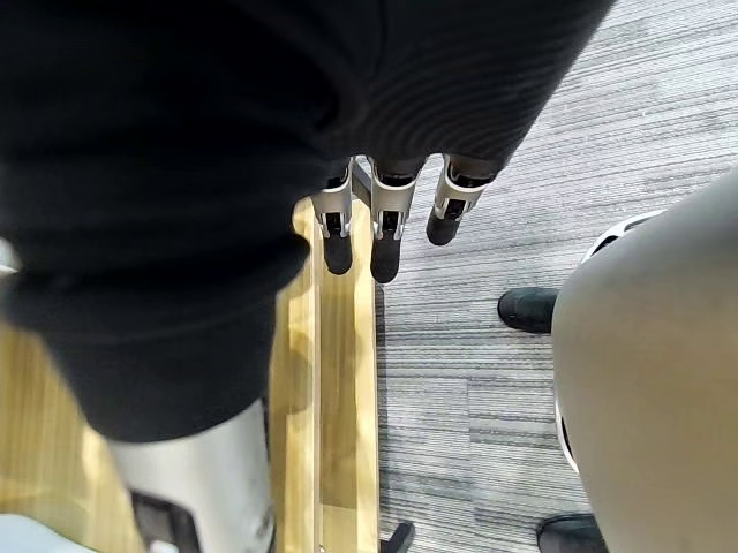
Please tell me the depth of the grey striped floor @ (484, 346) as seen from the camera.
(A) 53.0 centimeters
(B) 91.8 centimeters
A
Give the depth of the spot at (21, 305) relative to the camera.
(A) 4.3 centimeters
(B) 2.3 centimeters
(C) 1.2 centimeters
A
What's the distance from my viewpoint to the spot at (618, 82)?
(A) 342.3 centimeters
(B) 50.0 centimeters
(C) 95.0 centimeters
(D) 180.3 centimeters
B
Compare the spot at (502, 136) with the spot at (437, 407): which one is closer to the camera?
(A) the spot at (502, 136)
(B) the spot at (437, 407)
A
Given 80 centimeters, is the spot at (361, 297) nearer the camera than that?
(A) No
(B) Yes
B
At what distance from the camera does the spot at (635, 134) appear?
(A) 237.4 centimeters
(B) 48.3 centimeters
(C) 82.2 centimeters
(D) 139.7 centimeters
B
